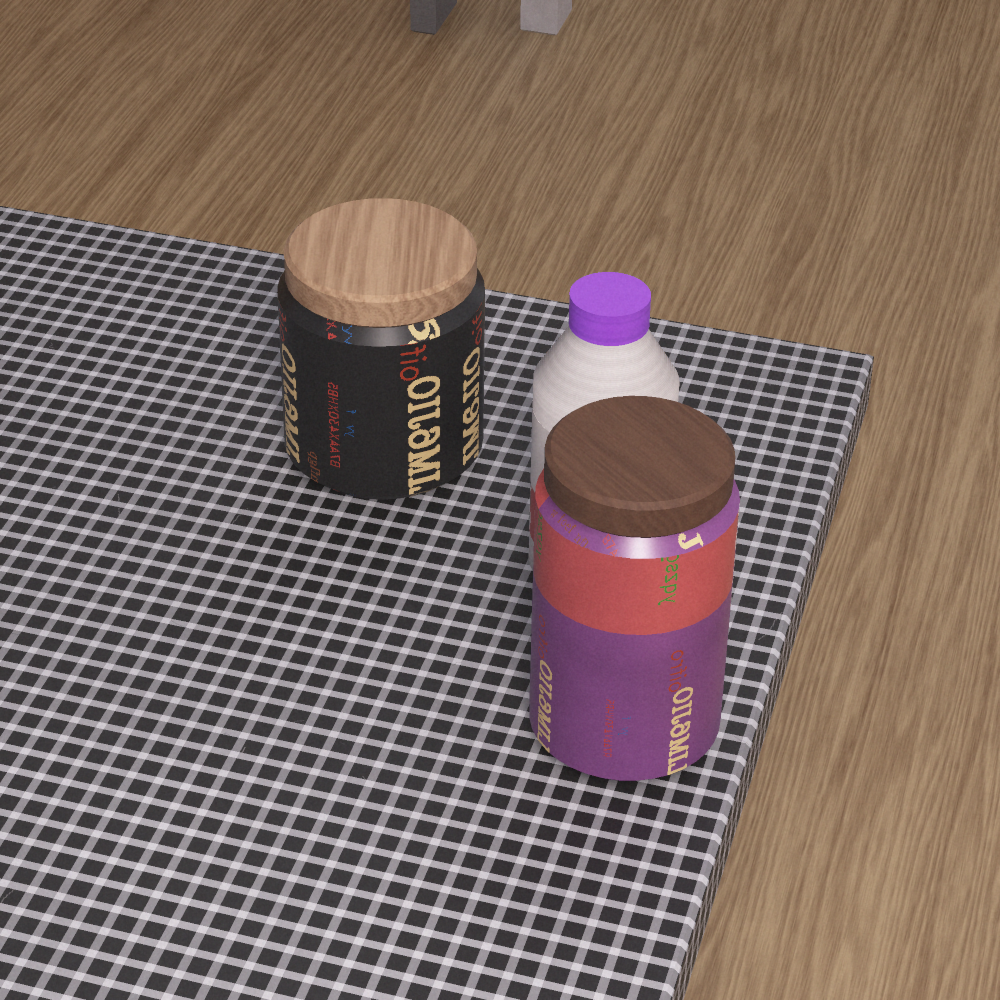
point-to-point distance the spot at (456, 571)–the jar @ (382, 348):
9.3 cm.
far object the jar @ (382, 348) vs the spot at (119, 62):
The spot at (119, 62).
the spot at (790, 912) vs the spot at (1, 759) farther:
The spot at (790, 912).
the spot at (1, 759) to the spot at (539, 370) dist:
24.4 cm.
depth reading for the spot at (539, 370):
96.0 cm.
